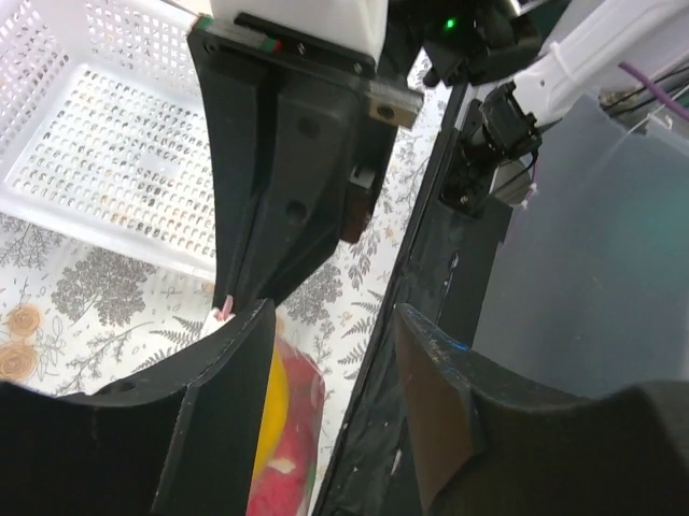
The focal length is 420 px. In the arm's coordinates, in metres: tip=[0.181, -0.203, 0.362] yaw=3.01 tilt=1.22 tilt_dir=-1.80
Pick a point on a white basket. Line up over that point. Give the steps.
White basket: at (106, 156)
Going straight down, the gripper lands at: (247, 375)
Offset right in the picture: about -0.181 m
Offset up in the picture: about 0.238 m
Picture right, in the arm's axes = (cos(yaw), sin(yaw)) = (cos(3.01), sin(3.01)) = (-0.991, 0.131)
Picture up, in the arm's axes = (-sin(yaw), cos(yaw)) = (-0.131, -0.991)
Move = offset right * picture right + offset up * picture up = -0.181 * (-0.991, 0.131) + 0.238 * (-0.131, -0.991) = (0.148, -0.260) m
New position = tip + move = (0.181, -0.203) + (0.148, -0.260) = (0.329, -0.463) m
Length of the move = sqrt(0.148^2 + (-0.260)^2) = 0.299 m
Lined up before moving (within 0.02 m)? 0.299 >= 0.02, so no
